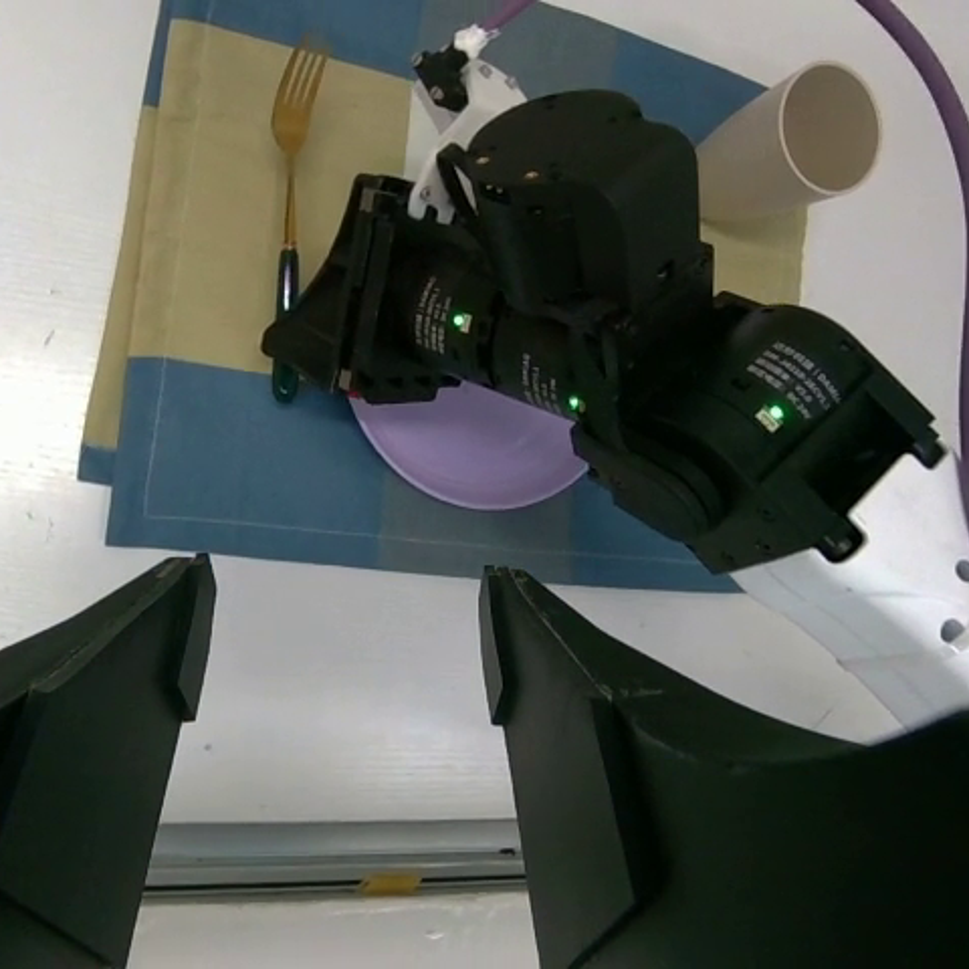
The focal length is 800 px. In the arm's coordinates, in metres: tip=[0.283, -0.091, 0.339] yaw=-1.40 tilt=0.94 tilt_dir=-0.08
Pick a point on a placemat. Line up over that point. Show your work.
Placemat: pixel (233, 473)
Going straight down, the gripper lands at: (183, 530)
Gap right in the image ~ 0.029 m
Gap up in the image ~ 0.033 m
Image right, in the arm's axes = (cos(yaw), sin(yaw)) = (cos(-1.40), sin(-1.40)) = (0.170, -0.985)
Image up, in the arm's axes = (-sin(yaw), cos(yaw)) = (0.985, 0.170)
Move = gap right * image right + gap up * image up = 0.029 * (0.170, -0.985) + 0.033 * (0.985, 0.170) = (0.037, -0.023) m
Target = tip + move = (0.283, -0.091) + (0.037, -0.023) = (0.320, -0.114) m
Distance to move = sqrt(0.037**2 + (-0.023)**2) = 0.044 m
Lined up to begin with (within 0.02 m)? 0.044 >= 0.02, so no
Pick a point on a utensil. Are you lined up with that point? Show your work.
Utensil: pixel (299, 85)
Going straight down, the gripper lands at: (183, 530)
Gap right in the image ~ 0.063 m
Gap up in the image ~ 0.265 m
Image right, in the arm's axes = (cos(yaw), sin(yaw)) = (cos(-1.40), sin(-1.40)) = (0.170, -0.985)
Image up, in the arm's axes = (-sin(yaw), cos(yaw)) = (0.985, 0.170)
Move = gap right * image right + gap up * image up = 0.063 * (0.170, -0.985) + 0.265 * (0.985, 0.170) = (0.272, -0.017) m
Target = tip + move = (0.283, -0.091) + (0.272, -0.017) = (0.555, -0.108) m
Distance to move = sqrt(0.272**2 + (-0.017)**2) = 0.273 m
Lined up (within 0.02 m)? 0.273 >= 0.02, so no
